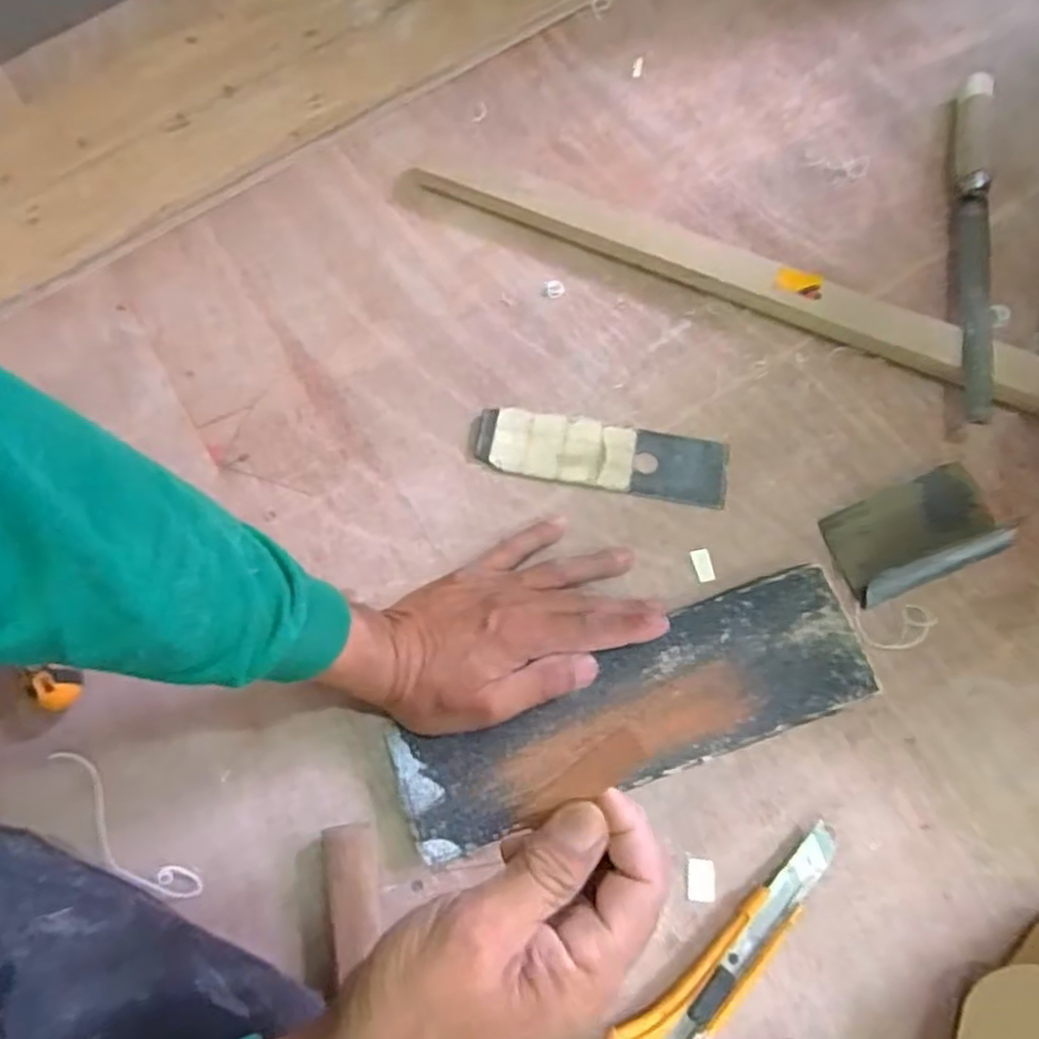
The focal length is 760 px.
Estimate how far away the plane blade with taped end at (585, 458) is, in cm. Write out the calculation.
Edge pixels: (472, 434), (727, 477)
True span ≈ 18.2 cm
Span in the image = √((727 − 472)² + (477 − 434)²) = 259 px
Depth = focal length × true span ÷ span in the image = 760 × 18.2 ÷ 259 = 53.4 cm
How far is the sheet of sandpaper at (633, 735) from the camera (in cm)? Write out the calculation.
Edge pixels: (400, 801), (852, 624)
True span ≈ 29.8 cm
Span in the image = √((852 − 400)² + (801 − 624)²) = 485 px
Depth = focal length × true span ÷ span in the image = 760 × 29.8 ÷ 485 = 46.7 cm
